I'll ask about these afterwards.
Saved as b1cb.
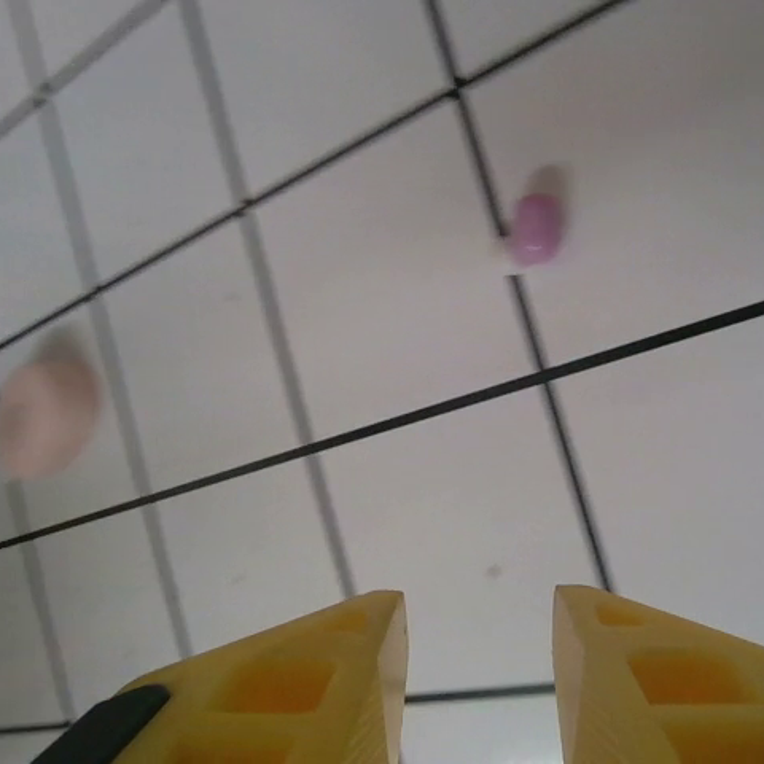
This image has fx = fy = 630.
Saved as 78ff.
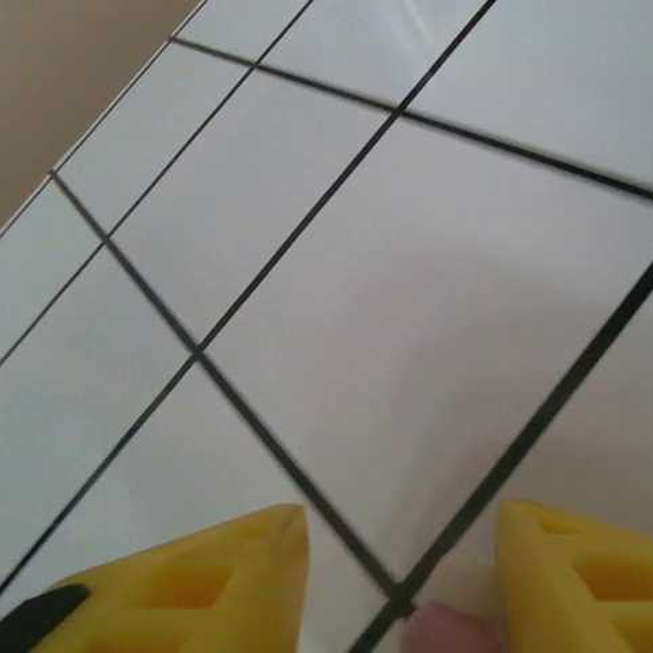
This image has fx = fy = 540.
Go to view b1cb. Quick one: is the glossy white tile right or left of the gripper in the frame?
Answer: right
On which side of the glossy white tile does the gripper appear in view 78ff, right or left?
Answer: left
